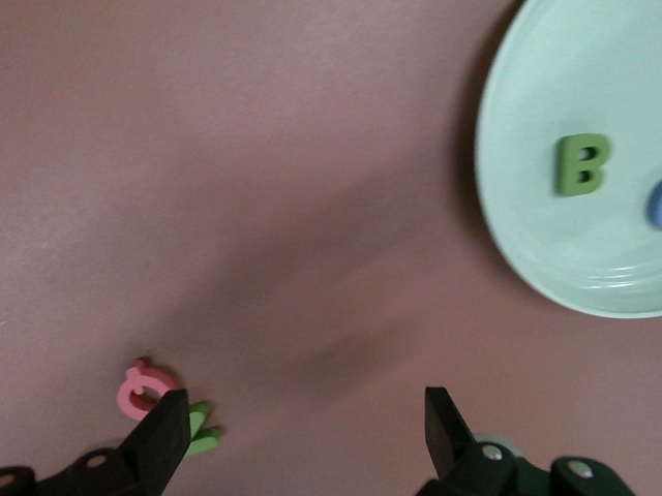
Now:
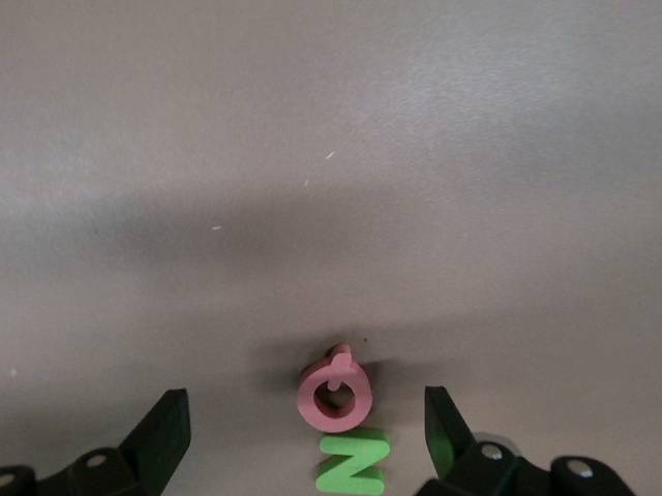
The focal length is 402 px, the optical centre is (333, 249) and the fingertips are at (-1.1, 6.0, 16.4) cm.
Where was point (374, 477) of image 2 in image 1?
[207, 436]
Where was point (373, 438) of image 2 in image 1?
[194, 411]
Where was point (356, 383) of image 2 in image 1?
[158, 386]
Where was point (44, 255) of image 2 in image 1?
out of view
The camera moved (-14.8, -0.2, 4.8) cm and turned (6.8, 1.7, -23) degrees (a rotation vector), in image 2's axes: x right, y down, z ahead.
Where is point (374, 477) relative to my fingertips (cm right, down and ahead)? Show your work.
Match in image 1: (207, 436)
Lens distortion: small
Corrected for the turn = (207, 436) rotated by (-6.8, -1.7, 23) degrees = (109, 426)
Disparity in x = 109 - 374 = -265 px
Pixels from centre = 109 - 333 = -224 px
Depth = (focal length × move right - pixels from centre × move ahead) / disparity = (402 × (-14.8) - (-224) × 4.8) / (-265) = (-5949.6 - (-1075.2)) / (-265) = -4874.4 / (-265) = 18.4 cm
Right of the camera ≈ 1.9 cm
Down from the camera ≈ 10.6 cm
From the fingertips = (right, down, depth) - fingertips = (1.9, 10.6, 18.4) - (-1.1, 6.0, 16.4) = (3.0, 4.6, 2.0) cm
Between the fingers? no
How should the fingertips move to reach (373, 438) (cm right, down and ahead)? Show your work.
Match in image 1: (194, 411)
Lens distortion: small
Corrected for the turn = (194, 411) rotated by (-6.8, -1.7, 23) degrees = (108, 395)
Disparity in x = 108 - 373 = -265 px
Pixels from centre = 108 - 333 = -225 px
Depth = (focal length × move right - pixels from centre × move ahead) / disparity = (402 × (-14.8) - (-225) × 4.8) / (-265) = (-5949.6 - (-1080)) / (-265) = -4869.6 / (-265) = 18.4 cm
Right of the camera = (x - centre x) × depth / focal length = (373 - 333) × 18.4 / 402 = 1.8 cm
Down from the camera = (y - centre y) × depth / focal length = (438 - 249) × 18.4 / 402 = 8.7 cm
From the fingertips = (right, down, depth) - fingertips = (1.8, 8.7, 18.4) - (-1.1, 6.0, 16.4) = (2.9, 2.7, 2.0) cm
Between the fingers? no
